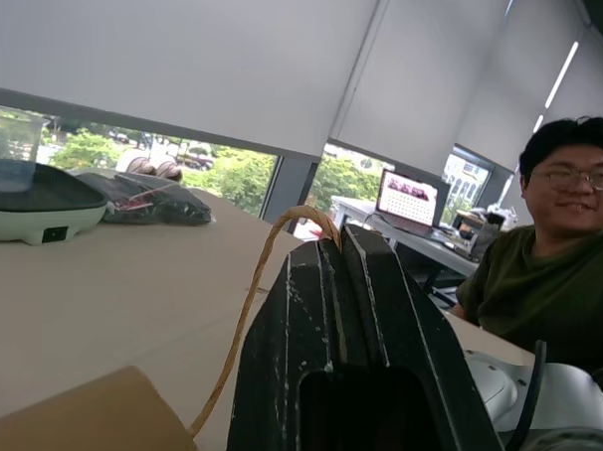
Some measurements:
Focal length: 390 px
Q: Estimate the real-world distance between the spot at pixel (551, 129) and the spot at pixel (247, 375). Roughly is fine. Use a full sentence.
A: A straight line from the spot at pixel (551, 129) to the spot at pixel (247, 375) would be 40 inches long.
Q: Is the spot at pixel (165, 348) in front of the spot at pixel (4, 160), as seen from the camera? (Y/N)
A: Y
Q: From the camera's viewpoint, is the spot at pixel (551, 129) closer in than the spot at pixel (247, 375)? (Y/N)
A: N
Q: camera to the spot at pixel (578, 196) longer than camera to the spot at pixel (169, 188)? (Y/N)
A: Y
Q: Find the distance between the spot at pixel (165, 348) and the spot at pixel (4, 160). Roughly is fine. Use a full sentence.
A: The real-world distance between the spot at pixel (165, 348) and the spot at pixel (4, 160) is approximately 13 inches.
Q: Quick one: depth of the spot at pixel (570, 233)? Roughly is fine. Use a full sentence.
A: The spot at pixel (570, 233) lies at roughly 34 inches from the camera.
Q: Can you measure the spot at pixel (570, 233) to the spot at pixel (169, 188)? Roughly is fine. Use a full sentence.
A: The spot at pixel (570, 233) and the spot at pixel (169, 188) sit about 33 inches from each other.
